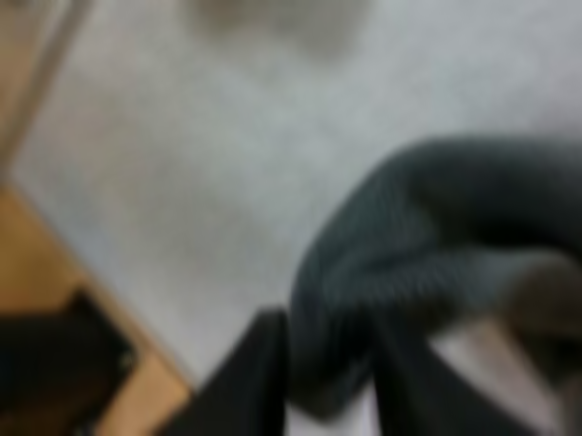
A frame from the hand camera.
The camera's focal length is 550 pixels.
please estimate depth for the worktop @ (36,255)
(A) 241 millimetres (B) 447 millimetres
B
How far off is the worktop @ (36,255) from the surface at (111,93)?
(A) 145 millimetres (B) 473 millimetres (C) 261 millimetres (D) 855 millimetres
A
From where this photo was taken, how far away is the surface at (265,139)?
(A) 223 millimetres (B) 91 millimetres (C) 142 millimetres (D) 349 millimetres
D
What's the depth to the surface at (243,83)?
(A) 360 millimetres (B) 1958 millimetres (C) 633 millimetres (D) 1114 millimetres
A
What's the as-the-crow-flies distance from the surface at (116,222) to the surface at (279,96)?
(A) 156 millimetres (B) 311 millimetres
A
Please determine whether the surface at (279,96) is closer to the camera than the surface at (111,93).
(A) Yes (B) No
A
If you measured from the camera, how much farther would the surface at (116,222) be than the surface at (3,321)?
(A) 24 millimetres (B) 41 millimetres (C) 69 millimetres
C
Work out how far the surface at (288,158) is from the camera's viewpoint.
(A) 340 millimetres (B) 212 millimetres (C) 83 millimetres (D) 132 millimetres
A
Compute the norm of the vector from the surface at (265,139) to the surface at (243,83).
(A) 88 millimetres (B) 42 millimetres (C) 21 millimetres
B
